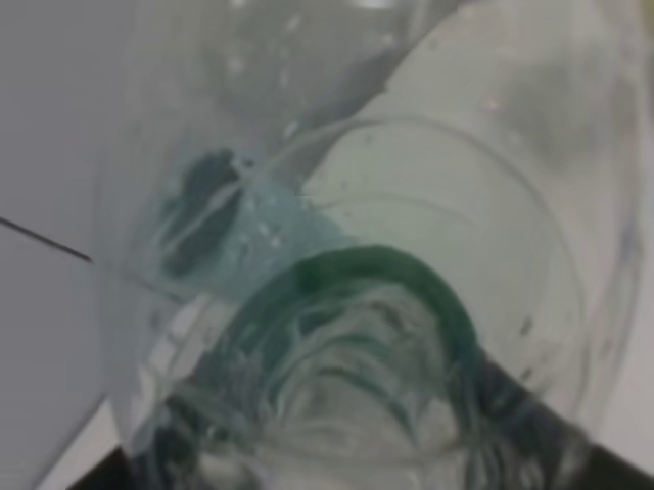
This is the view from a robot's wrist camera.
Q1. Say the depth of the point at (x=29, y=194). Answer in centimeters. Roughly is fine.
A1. I'd estimate 33cm.

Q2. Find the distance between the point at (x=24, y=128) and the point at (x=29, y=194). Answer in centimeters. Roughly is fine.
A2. Around 4cm, point to point.

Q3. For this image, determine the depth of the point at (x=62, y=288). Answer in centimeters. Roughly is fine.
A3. Roughly 36cm from the viewpoint.

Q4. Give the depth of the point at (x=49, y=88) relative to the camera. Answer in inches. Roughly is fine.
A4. About 12in.

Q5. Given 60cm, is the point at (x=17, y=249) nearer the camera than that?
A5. Yes.

